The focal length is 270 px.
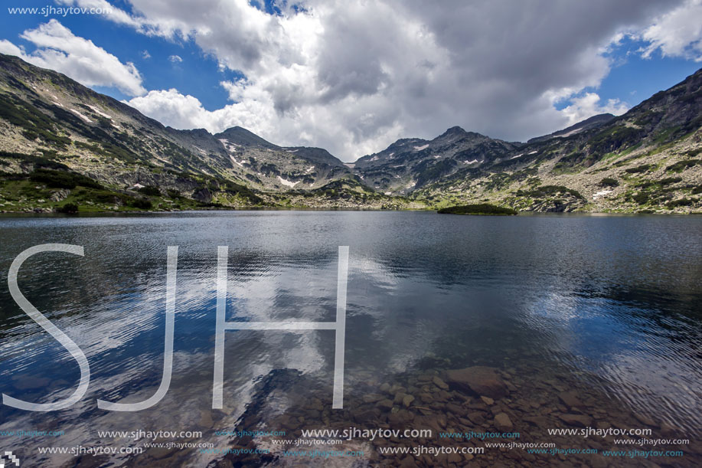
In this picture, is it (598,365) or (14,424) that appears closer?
(14,424)

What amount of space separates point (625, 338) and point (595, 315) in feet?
15.9

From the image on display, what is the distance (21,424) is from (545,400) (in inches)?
977

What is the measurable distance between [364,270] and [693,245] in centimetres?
7270

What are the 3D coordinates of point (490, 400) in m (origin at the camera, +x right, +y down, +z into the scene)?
(7.32, 8.73, 14.03)

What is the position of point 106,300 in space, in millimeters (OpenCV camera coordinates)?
(-25113, 6849, 27453)

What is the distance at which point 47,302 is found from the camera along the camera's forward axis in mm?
26844

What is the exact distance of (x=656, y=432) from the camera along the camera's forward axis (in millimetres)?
11820

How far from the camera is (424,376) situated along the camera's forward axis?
16000 mm

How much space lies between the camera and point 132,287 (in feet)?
104

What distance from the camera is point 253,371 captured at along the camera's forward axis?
1625 cm

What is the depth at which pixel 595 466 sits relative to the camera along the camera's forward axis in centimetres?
1025

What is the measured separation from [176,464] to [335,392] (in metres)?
7.34

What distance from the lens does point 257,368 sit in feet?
54.5

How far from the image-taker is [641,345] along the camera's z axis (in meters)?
19.4

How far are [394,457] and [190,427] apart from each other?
9038mm

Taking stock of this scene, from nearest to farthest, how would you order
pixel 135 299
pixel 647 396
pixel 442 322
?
1. pixel 647 396
2. pixel 442 322
3. pixel 135 299

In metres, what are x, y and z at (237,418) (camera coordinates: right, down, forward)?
(-5.29, 8.61, 12.45)

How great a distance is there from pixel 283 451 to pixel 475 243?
64948mm

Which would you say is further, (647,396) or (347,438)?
(647,396)

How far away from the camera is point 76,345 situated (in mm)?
18812

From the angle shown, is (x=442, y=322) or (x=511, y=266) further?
(x=511, y=266)

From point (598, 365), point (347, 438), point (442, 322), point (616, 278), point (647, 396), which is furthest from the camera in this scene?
point (616, 278)
